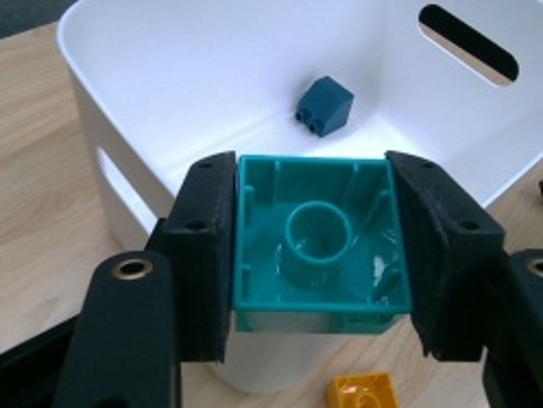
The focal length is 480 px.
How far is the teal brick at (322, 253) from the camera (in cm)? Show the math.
Real size: about 3.5 cm
Edges: (320, 332), (325, 158)
Size in the image = sqrt((325 - 320)^2 + (332 - 158)^2) = 174 px
Depth = focal length * real size / size in the image = 480 * 3.5 / 174 = 9.7 cm
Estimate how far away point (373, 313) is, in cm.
8.5
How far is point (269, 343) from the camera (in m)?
0.181
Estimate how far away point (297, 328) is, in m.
0.093
